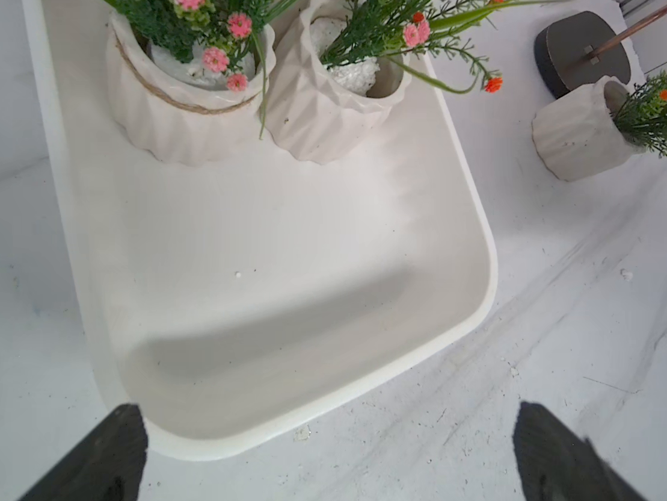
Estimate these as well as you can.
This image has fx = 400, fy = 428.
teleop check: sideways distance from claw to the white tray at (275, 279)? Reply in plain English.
Seen from the wrist camera, the white tray at (275, 279) is offset from the fingertips by 32 millimetres left.

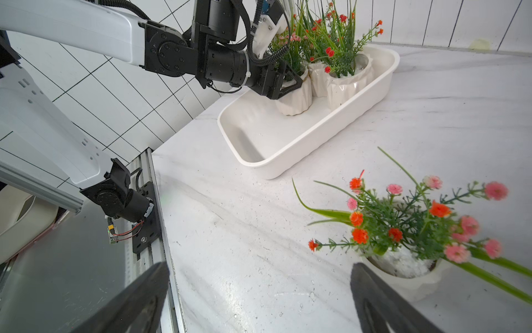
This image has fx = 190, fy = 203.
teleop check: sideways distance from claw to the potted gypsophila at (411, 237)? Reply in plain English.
Seen from the wrist camera, the potted gypsophila at (411, 237) is offset from the fingertips by 118 millimetres right.

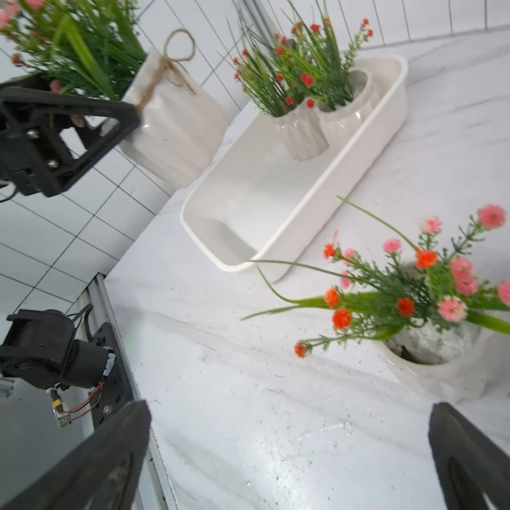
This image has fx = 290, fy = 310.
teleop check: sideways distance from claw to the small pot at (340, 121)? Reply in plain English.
Seen from the wrist camera, the small pot at (340, 121) is offset from the fingertips by 66 millimetres right.

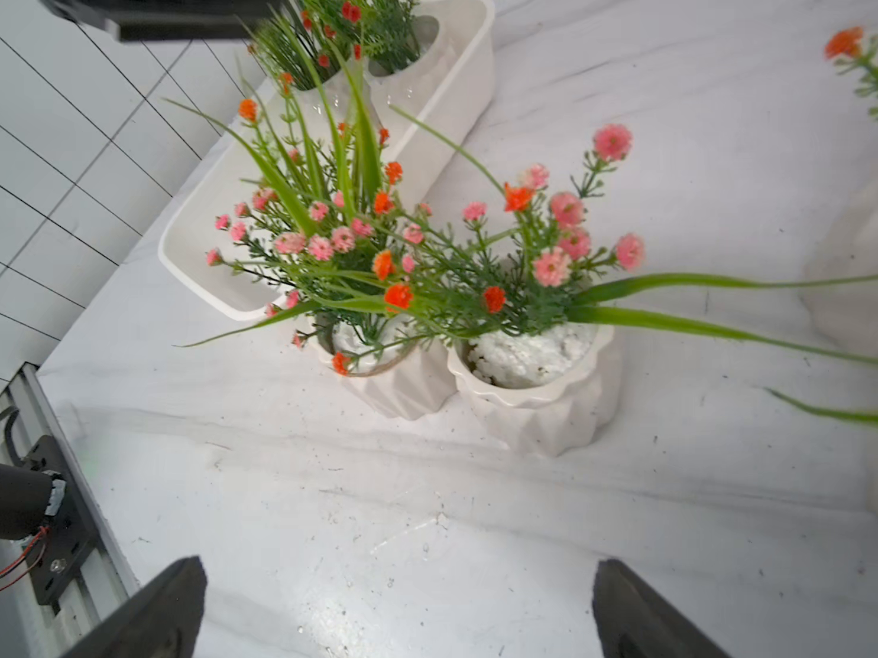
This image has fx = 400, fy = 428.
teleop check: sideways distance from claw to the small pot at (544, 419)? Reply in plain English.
Seen from the wrist camera, the small pot at (544, 419) is offset from the fingertips by 69 millimetres right.

